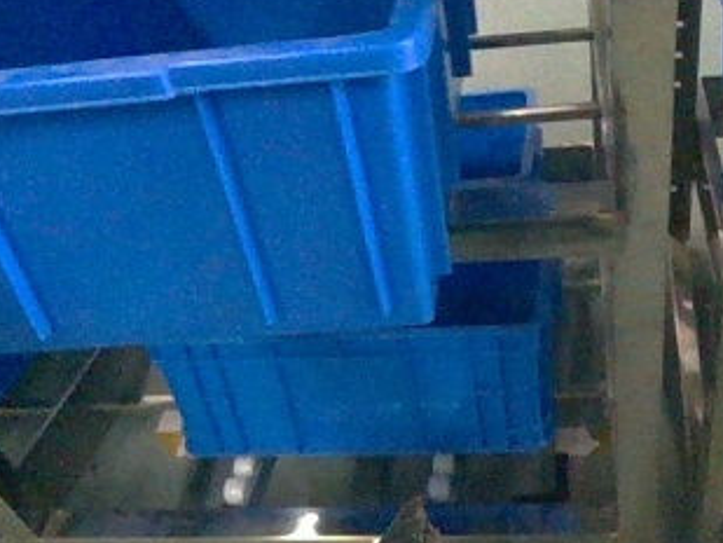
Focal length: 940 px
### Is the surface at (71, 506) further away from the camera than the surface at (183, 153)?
Yes

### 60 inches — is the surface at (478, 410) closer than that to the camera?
Yes

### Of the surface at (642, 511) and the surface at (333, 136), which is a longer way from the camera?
The surface at (642, 511)

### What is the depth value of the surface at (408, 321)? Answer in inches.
20.7 inches

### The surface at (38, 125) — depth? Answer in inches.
18.9 inches

